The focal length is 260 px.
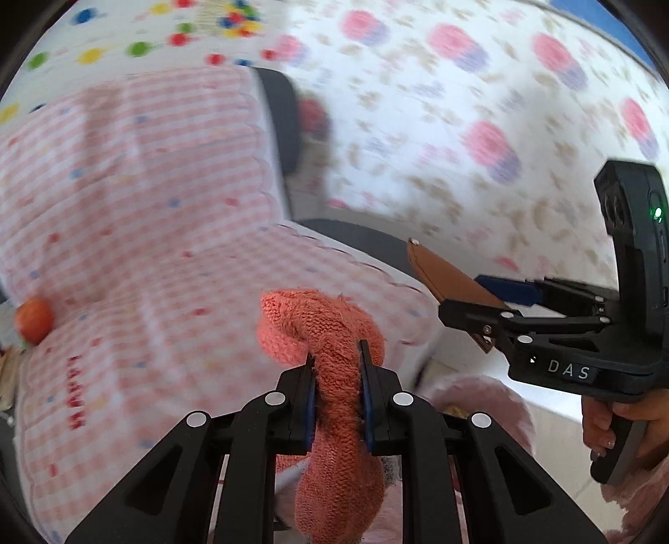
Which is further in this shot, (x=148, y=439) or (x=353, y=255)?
(x=353, y=255)

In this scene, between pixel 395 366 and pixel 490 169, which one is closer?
pixel 395 366

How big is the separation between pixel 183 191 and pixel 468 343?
82.0cm

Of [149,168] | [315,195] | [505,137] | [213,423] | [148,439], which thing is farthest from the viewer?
[315,195]

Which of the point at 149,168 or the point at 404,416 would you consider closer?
the point at 404,416

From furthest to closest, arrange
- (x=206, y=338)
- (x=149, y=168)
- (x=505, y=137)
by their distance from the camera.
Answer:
(x=505, y=137), (x=149, y=168), (x=206, y=338)

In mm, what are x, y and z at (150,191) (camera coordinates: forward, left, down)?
(305, 290, -146)

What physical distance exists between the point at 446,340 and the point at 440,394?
14.08 inches

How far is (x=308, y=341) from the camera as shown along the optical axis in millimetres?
116

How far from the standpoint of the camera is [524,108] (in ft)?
1.14

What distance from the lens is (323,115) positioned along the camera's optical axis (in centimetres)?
62.4

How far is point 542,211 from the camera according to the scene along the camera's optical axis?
435 mm

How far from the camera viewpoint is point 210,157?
0.36 meters

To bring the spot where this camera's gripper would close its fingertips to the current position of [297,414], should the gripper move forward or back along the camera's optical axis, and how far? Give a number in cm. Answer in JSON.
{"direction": "back", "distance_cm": 5.7}

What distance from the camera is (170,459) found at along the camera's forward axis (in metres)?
0.05

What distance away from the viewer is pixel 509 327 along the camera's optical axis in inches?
4.22

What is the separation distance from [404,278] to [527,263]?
0.41 meters

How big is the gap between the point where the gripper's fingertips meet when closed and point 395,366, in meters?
0.14

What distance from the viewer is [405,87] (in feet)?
1.55

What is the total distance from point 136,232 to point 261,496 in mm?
429

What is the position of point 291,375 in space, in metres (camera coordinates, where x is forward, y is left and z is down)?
(0.094, 0.018, 0.035)

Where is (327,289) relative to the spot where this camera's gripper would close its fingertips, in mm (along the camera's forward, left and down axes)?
(193, 12, -30)

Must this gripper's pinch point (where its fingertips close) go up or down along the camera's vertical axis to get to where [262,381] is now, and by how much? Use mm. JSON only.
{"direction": "down", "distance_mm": 47}

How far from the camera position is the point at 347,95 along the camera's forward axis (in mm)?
557

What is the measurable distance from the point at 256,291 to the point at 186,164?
0.836 feet

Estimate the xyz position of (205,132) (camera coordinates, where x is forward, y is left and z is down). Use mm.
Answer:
(341, 225, -259)

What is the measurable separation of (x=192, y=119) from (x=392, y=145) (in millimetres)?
466
